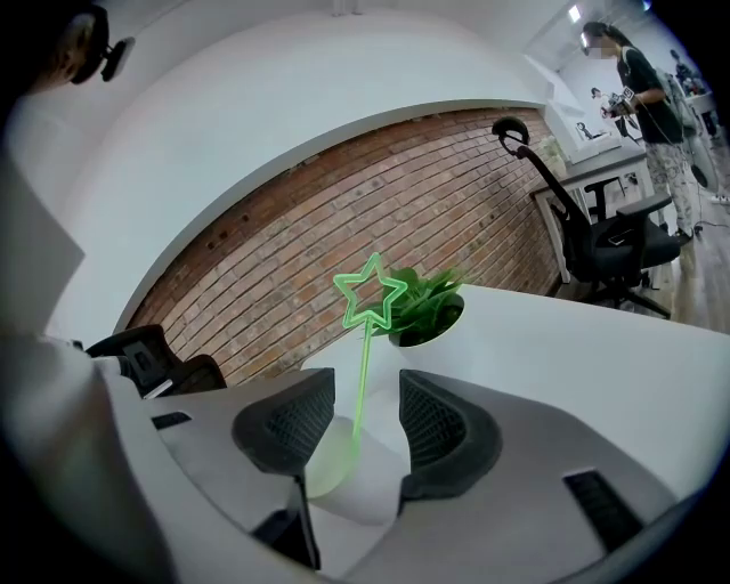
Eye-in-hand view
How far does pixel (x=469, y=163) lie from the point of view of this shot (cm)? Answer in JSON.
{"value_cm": 75.2}
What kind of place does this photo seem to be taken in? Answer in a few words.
An indoor office or workspace
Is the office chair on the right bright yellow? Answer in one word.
No
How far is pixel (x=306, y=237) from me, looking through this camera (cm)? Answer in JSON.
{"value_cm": 64.9}
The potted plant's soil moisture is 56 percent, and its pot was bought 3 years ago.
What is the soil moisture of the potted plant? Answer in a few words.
56 percent
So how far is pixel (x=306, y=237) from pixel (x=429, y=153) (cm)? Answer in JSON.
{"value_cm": 73.3}
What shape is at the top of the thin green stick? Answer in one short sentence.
It is a hollow five-pointed star.
